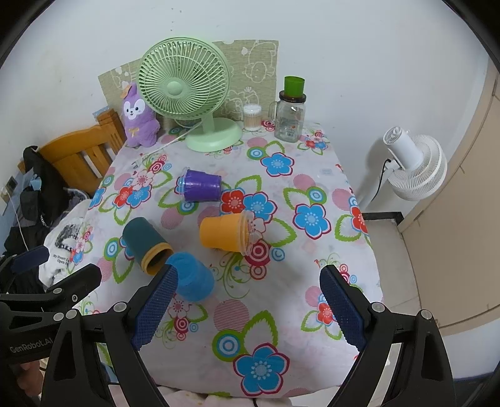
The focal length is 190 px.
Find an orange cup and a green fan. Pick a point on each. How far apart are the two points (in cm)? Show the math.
Orange cup: pixel (226, 232), depth ≈ 29.4 cm
Green fan: pixel (183, 75), depth ≈ 28.8 cm
Gap in the image plane ≈ 31.3 cm
Depth gap = 29.4 - 28.8 = 0.6 cm
Distance = sqrt(gap in the image plane^2 + depth gap^2) = sqrt(31.3^2 + 0.6^2) = 31.3 cm
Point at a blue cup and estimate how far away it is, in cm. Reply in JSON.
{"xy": [197, 281], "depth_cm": 24.8}
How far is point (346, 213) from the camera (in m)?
0.383
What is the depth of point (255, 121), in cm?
53.8
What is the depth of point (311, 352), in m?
0.238
